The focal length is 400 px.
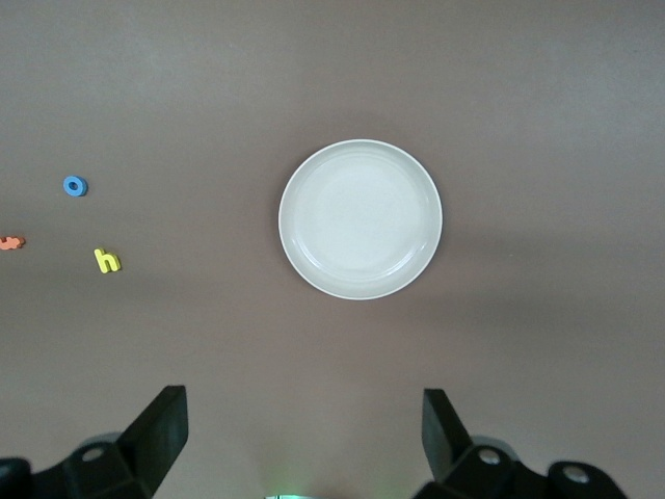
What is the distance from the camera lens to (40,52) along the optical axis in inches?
18.42

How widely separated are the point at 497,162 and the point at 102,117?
48.5 centimetres

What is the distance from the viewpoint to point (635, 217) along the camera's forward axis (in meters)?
0.503

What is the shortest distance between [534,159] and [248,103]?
1.155 feet

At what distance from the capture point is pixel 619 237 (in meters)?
0.510

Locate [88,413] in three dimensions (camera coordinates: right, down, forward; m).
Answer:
(-0.375, 0.247, 0.606)

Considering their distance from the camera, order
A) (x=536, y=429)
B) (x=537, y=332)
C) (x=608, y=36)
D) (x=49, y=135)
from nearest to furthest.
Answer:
1. (x=608, y=36)
2. (x=49, y=135)
3. (x=537, y=332)
4. (x=536, y=429)

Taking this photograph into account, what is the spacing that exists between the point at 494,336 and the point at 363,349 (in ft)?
0.595

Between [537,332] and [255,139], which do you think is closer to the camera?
[255,139]

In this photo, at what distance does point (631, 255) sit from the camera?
51.6 cm

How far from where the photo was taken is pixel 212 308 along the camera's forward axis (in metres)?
0.553

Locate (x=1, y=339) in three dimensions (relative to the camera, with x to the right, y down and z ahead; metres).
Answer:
(-0.480, 0.127, 0.573)

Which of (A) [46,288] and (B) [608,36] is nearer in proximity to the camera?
(B) [608,36]

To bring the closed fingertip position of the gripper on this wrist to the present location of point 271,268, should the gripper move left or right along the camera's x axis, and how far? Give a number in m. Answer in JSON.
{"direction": "left", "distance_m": 0.073}

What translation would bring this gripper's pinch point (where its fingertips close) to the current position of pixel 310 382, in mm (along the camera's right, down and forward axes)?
(-25, 129, 416)

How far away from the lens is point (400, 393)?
58.1 cm

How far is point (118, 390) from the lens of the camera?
1.948 feet

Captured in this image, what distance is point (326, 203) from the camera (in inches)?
19.80

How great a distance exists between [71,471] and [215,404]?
538 millimetres

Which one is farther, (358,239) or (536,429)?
(536,429)

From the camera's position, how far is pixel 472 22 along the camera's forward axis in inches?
17.64

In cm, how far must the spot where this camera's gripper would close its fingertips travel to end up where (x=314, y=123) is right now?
38.3

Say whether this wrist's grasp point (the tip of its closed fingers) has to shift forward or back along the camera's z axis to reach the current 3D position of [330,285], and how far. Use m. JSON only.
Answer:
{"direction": "forward", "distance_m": 0.358}

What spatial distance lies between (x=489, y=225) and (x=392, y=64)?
22.9cm

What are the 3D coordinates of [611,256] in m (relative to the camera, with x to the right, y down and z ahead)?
(0.359, 0.007, 0.517)

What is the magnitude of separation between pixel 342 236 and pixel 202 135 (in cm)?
21.2

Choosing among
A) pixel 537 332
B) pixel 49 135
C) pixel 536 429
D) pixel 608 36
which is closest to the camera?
pixel 608 36
